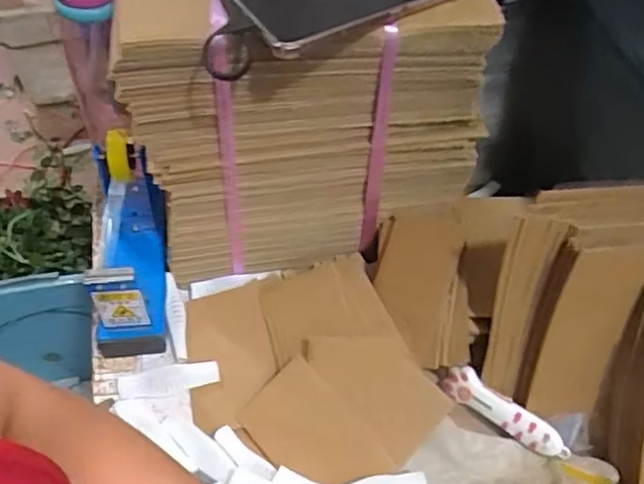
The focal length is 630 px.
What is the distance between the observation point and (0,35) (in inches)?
97.45

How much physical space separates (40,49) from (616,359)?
2.45m

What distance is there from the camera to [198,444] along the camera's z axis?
553 mm

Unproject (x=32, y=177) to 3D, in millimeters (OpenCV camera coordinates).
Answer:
(-1038, -231, 2246)

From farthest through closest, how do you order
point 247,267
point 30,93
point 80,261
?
point 30,93
point 80,261
point 247,267

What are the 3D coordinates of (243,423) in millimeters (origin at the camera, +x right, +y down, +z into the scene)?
(-71, 164, 565)

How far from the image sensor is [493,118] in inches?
26.51

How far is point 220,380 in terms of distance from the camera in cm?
59.5

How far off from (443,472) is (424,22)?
14.53 inches

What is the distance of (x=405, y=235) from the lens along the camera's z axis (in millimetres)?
599

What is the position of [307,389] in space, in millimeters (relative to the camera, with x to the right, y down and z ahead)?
(-13, 132, 562)

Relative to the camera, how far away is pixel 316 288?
2.016 feet

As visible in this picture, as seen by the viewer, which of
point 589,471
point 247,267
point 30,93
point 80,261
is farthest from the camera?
point 30,93

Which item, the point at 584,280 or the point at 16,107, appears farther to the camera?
the point at 16,107

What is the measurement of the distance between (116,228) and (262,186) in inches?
7.40

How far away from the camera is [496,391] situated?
55.7 centimetres

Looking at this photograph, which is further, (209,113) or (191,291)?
(191,291)

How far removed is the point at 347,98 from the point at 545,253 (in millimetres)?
199

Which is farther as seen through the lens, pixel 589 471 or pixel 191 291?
pixel 191 291

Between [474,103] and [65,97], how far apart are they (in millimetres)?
2348

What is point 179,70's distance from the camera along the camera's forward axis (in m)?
0.47

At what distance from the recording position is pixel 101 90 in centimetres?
87.2

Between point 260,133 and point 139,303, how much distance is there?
19.2 centimetres
